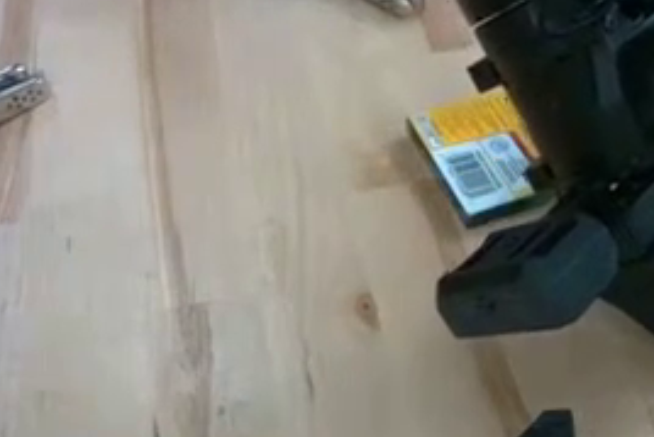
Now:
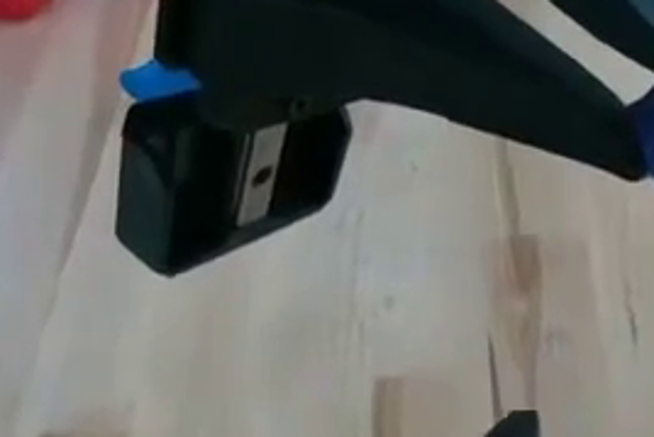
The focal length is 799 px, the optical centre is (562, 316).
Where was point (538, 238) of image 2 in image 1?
[207, 306]
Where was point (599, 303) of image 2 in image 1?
[274, 369]
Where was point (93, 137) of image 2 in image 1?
out of view
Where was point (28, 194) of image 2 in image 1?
out of view
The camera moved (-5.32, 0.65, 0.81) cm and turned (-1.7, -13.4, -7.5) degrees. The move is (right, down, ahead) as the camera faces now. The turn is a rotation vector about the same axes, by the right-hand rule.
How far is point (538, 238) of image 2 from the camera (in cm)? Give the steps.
In image 1: (207, 306)
Lens distortion: small
Corrected for the turn = (207, 306) rotated by (1.7, 13.4, 7.5) degrees = (418, 252)
Parallax in x = 418 - 538 = -120 px
Pixels from centre = 418 - 562 = -144 px
Depth = (focal length × move right - pixels from centre × move ahead) / parallax = (799 × (-5.32) - (-144) × 0.81) / (-120) = (-4250.68 - (-116.64)) / (-120) = -4134.04 / (-120) = 34.5 cm
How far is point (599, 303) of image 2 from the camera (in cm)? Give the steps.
In image 1: (274, 369)
Lens distortion: small
Corrected for the turn = (274, 369) rotated by (1.7, 13.4, 7.5) degrees = (469, 319)
Parallax in x = 469 - 599 = -130 px
Pixels from centre = 469 - 562 = -93 px
Depth = (focal length × move right - pixels from centre × move ahead) / parallax = (799 × (-5.32) - (-93) × 0.81) / (-130) = (-4250.68 - (-75.33)) / (-130) = -4175.35 / (-130) = 32.1 cm
